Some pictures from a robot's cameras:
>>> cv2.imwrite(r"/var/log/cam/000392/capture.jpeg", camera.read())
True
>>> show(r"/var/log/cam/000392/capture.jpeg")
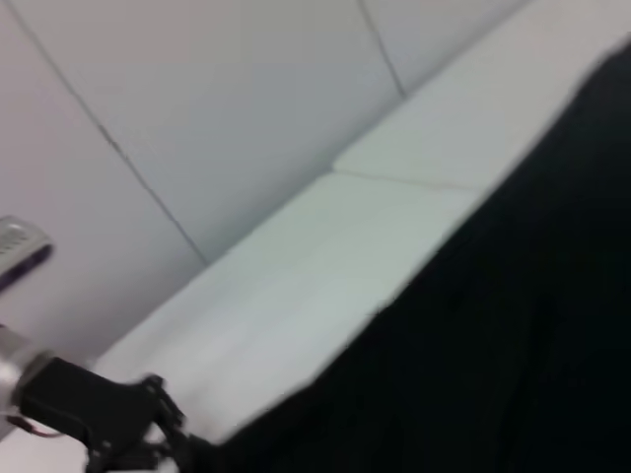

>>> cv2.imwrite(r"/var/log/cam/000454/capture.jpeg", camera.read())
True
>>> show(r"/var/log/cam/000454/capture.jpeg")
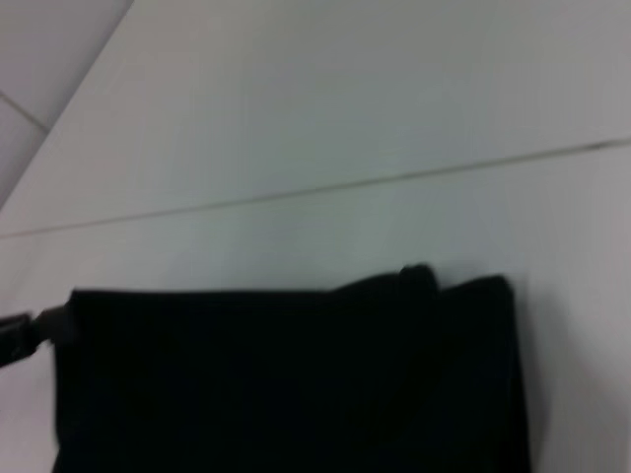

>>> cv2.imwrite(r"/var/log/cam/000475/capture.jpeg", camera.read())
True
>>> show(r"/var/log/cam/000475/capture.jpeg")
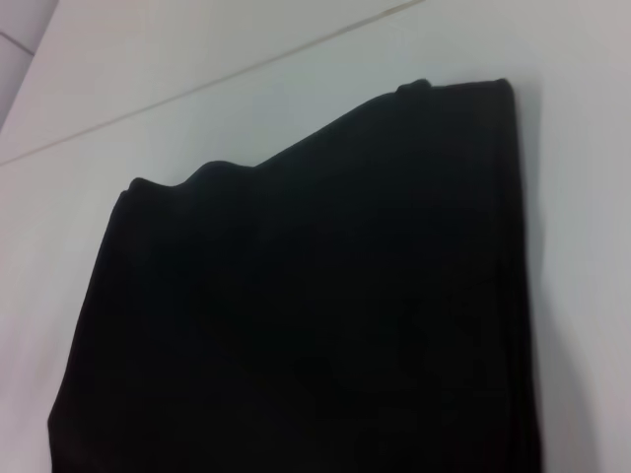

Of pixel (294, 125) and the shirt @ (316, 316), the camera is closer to the shirt @ (316, 316).
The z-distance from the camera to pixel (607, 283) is 8.4 in.
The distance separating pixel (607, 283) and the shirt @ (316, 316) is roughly 4.7 in.
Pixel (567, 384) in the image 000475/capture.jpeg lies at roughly 8.2 in from the camera.
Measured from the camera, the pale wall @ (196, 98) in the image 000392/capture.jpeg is 31.0 in away.
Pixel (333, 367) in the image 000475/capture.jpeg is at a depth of 10.0 in.
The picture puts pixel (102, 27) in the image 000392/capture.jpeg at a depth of 28.2 in.
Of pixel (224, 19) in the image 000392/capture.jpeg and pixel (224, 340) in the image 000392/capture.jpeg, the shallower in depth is pixel (224, 340) in the image 000392/capture.jpeg.
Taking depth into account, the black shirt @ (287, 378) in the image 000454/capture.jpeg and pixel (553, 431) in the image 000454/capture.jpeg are 5.5 in apart.
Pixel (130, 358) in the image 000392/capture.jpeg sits 27.5 in from the camera.
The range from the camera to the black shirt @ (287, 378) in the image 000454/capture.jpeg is 13.0 in.
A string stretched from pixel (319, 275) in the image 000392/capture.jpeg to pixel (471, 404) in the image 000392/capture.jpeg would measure 10.5 in.
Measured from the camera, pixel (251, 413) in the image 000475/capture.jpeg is 10.4 in away.
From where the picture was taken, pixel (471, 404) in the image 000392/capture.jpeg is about 15.1 in away.
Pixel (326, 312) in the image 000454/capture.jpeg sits 13.4 in from the camera.
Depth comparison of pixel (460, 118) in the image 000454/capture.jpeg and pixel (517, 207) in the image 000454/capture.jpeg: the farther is pixel (460, 118) in the image 000454/capture.jpeg.
